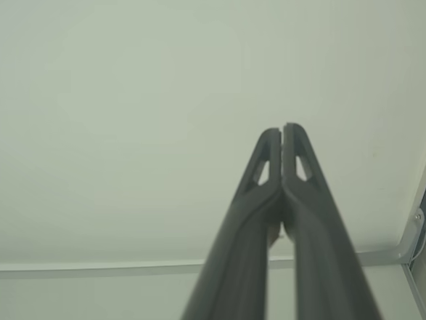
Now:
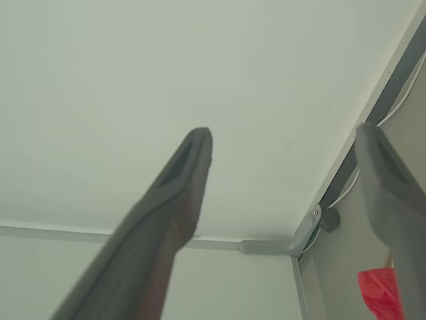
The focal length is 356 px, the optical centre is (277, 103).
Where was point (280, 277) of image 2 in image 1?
[395, 287]
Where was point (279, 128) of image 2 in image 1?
[362, 137]
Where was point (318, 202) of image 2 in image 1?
[418, 205]
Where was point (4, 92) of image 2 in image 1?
[118, 150]
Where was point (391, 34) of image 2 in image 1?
out of view
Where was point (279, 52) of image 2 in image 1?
[345, 64]
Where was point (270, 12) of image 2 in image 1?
[329, 29]
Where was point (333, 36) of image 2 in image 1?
[396, 36]
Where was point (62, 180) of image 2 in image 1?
[176, 218]
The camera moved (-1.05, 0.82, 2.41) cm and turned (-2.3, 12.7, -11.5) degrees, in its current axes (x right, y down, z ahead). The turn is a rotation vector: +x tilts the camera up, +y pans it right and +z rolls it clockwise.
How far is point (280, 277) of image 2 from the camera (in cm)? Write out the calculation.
Same point in image 1: (395, 287)
Lens distortion: small
With the camera's turn undone = (395, 287) rotated by (2.3, -12.7, 11.5) degrees = (276, 274)
Disparity in x = 276 - 280 = -4 px, too small to triangulate
Depth by eye ≈ 108.1 cm
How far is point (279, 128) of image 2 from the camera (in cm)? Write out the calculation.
Same point in image 1: (362, 137)
Lens distortion: small
With the camera's turn undone = (362, 137) rotated by (2.3, -12.7, 11.5) degrees = (275, 130)
Disparity in x = 275 - 279 = -4 px, too small to triangulate
Depth by eye ≈ 84.5 cm
